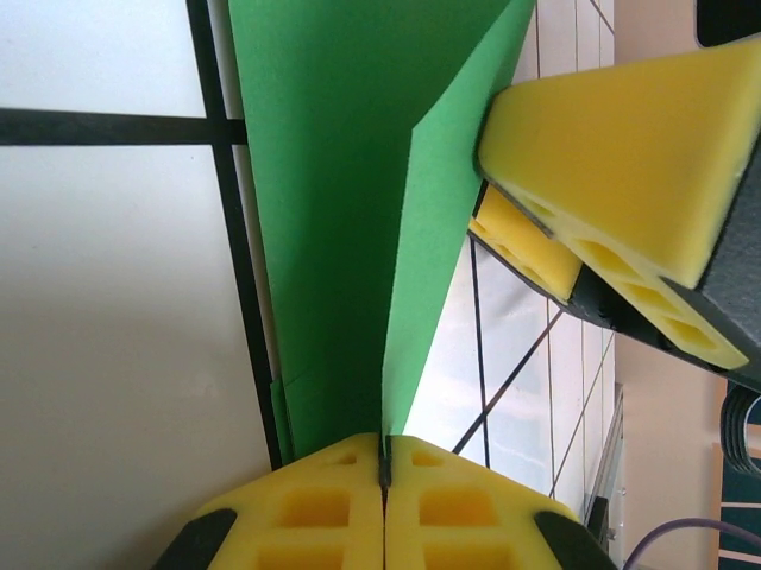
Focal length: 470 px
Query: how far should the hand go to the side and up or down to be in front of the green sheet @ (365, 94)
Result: 0.2 inches to the left, then 2.6 inches up
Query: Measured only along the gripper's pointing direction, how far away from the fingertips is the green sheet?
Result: 0.9 inches
